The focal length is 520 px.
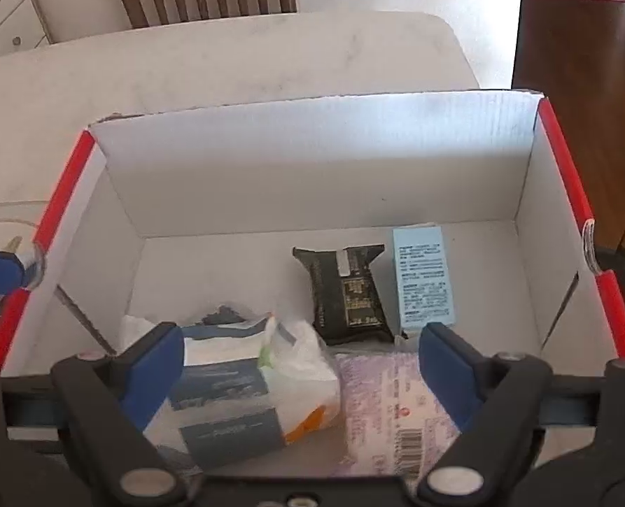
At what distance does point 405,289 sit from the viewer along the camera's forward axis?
0.29m

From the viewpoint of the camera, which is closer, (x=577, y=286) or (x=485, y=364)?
(x=485, y=364)

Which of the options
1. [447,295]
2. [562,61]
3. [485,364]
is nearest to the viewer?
[485,364]

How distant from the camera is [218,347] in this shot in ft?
0.86

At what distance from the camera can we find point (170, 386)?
0.12 metres

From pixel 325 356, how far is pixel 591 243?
14.1 cm

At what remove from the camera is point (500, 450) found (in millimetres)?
66

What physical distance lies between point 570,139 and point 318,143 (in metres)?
1.45

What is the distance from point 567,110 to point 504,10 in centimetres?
54.4

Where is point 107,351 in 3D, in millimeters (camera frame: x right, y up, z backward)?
(-131, -65, -314)

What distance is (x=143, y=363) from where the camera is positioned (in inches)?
4.24

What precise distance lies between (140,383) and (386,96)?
0.22 m

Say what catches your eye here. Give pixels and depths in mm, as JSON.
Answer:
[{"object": "pink pouch", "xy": [399, 415], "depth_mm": 233}, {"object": "blue carton", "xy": [424, 282], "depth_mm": 293}, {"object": "counter", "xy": [176, 69], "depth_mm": 530}, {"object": "box", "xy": [315, 153], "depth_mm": 312}, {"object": "dark packet", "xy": [347, 293], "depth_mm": 297}]

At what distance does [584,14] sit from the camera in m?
1.92

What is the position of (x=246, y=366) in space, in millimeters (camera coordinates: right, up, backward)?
(-30, -52, -234)

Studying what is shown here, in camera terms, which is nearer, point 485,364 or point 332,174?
point 485,364

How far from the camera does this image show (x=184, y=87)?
506 mm

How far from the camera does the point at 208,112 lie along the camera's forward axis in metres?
0.29
